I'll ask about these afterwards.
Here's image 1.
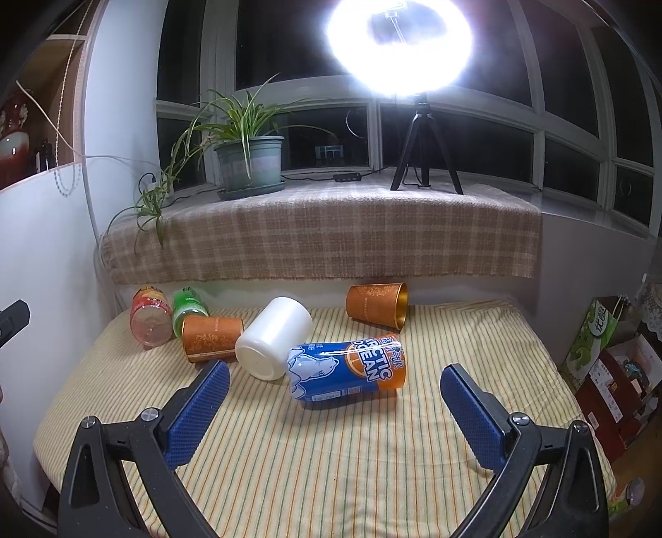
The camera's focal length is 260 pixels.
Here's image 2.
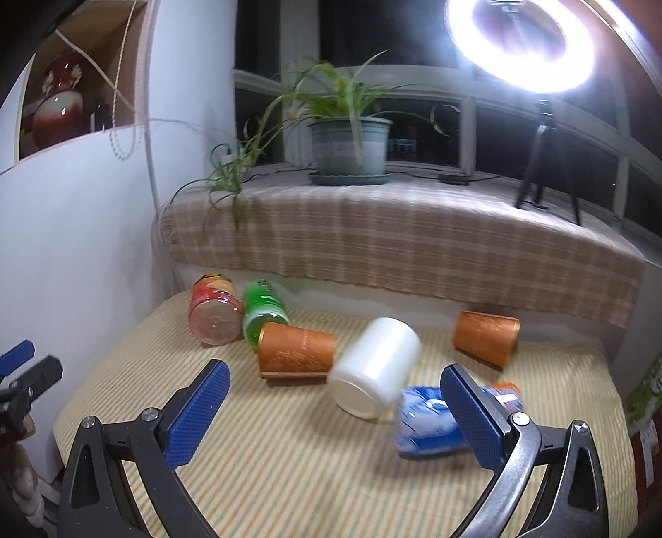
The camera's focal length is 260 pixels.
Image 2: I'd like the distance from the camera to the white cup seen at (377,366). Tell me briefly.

About 23.3cm from the camera.

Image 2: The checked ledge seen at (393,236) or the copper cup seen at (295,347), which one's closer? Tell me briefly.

The copper cup, I think.

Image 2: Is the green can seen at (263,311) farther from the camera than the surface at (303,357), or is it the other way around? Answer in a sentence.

It's the green can seen at (263,311).

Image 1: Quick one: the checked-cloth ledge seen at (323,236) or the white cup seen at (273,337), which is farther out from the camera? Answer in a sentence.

I'd go with the checked-cloth ledge.

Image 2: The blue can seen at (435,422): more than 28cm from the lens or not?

no

